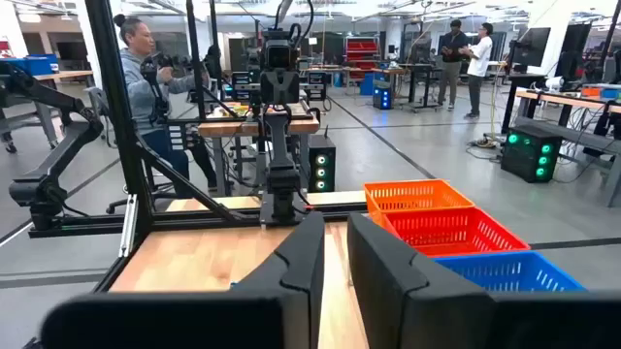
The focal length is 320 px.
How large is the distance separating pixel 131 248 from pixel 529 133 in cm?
356.6

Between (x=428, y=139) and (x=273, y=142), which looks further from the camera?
(x=428, y=139)

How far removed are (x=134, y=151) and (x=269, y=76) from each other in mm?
396

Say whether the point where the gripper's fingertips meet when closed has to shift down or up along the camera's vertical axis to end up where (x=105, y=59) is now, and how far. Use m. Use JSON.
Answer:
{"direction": "up", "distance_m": 0.258}

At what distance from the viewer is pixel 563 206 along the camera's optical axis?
104.55 inches

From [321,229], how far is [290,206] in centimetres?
75.2

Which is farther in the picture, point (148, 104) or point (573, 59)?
point (573, 59)

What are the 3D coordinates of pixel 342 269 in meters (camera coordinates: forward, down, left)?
(0.673, 0.207, -0.071)

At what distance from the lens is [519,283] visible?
371mm

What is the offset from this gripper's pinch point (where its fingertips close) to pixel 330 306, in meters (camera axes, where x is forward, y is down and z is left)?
(0.464, 0.227, -0.028)

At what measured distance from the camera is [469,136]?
460.5 cm

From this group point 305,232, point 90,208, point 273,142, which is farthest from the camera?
point 90,208

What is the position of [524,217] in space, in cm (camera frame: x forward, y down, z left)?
(249.6, 36.4, -171.9)

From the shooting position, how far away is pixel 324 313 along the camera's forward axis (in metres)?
0.559

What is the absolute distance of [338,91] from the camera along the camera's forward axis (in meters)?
6.196

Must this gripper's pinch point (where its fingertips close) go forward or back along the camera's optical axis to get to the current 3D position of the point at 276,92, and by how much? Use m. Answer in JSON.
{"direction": "forward", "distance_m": 0.468}

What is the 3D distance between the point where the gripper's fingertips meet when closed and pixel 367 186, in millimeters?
470

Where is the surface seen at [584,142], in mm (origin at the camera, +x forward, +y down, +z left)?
(2784, -258, -2455)

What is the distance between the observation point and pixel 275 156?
79.1cm

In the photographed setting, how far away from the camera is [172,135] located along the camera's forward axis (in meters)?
2.111

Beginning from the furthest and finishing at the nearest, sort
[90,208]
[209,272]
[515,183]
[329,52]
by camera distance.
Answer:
[329,52], [515,183], [90,208], [209,272]

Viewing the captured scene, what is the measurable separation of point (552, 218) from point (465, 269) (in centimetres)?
275.2

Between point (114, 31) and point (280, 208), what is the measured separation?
0.550 m

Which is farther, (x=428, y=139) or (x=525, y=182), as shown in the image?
(x=428, y=139)

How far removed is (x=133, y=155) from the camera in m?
0.745

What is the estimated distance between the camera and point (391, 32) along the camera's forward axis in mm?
5611

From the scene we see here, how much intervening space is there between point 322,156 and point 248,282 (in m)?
2.673
